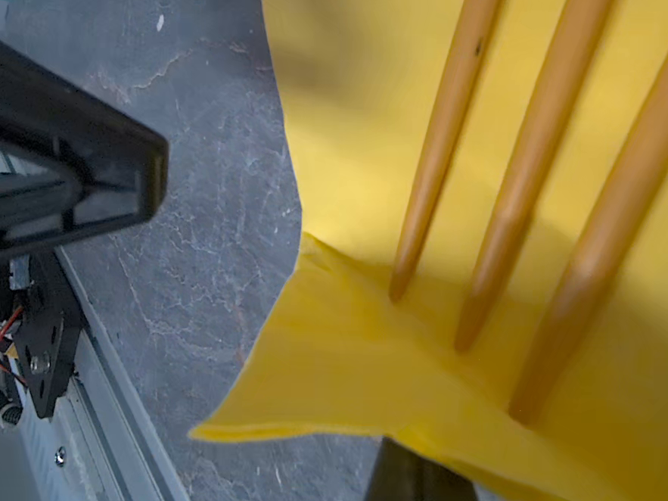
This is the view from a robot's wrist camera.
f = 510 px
I want to know how far the point at (183, 69) is from the camera. [m] Leave out the unit.
Answer:
0.236
Give me the direct distance from the point at (362, 265) to the point at (183, 69). [m] Leave out the unit.
Answer:
0.142
What's the distance to the point at (27, 213) from the camera position, in m? Leave out the unit.
Answer:
0.111
How far is the point at (27, 213) from the point at (461, 272), in m? Leave out the unit.
Answer:
0.091
What distance is the point at (324, 95) from the camera at, in m? Leave out the unit.
Answer:
0.159
From the camera's point of view, how much farther is the point at (362, 265) than the point at (578, 14), in m? Leave out the unit.
Answer:
0.056
